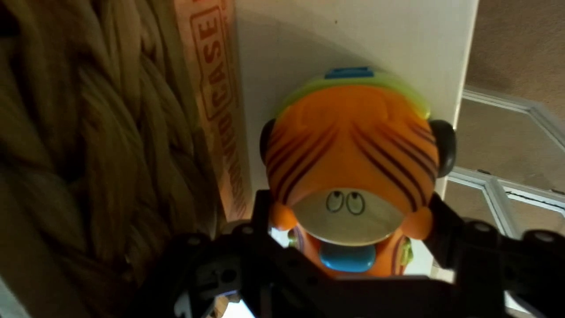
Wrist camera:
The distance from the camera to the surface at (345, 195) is 13 cm.
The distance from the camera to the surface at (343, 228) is 13 cm.
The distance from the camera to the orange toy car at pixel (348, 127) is 13 cm.
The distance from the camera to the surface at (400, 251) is 16 cm.
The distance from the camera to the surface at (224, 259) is 11 cm.
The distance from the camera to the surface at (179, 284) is 9 cm.
